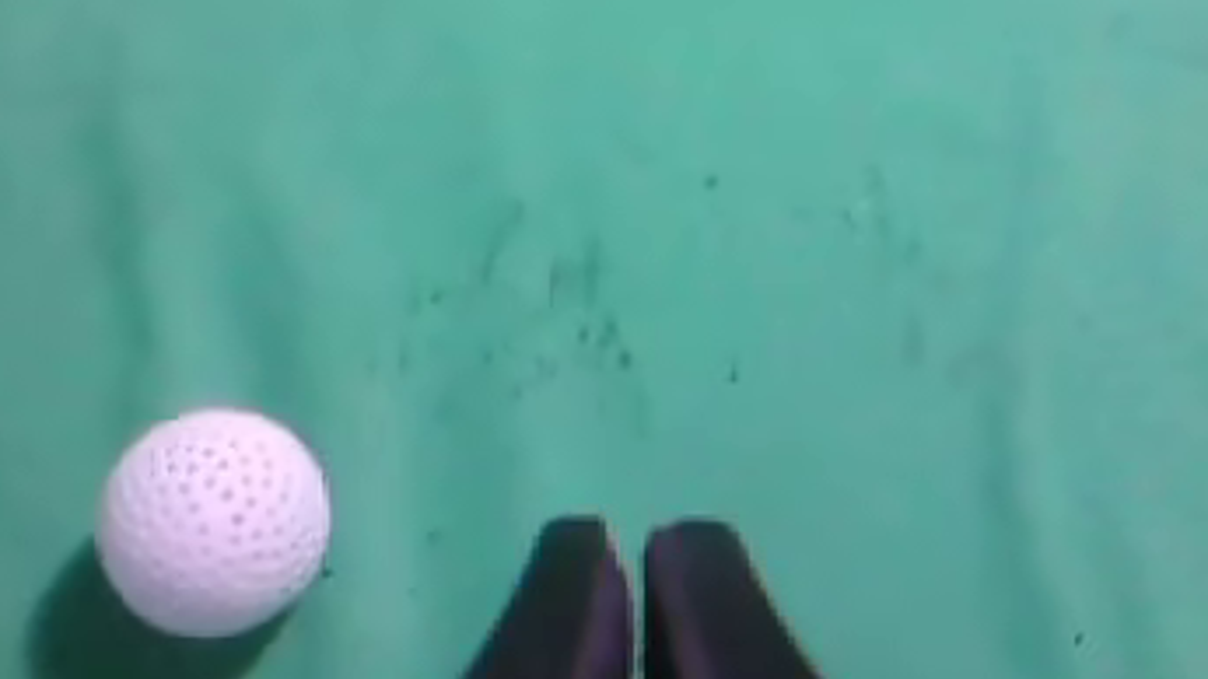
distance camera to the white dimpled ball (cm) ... 29.3
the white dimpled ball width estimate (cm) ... 3.8
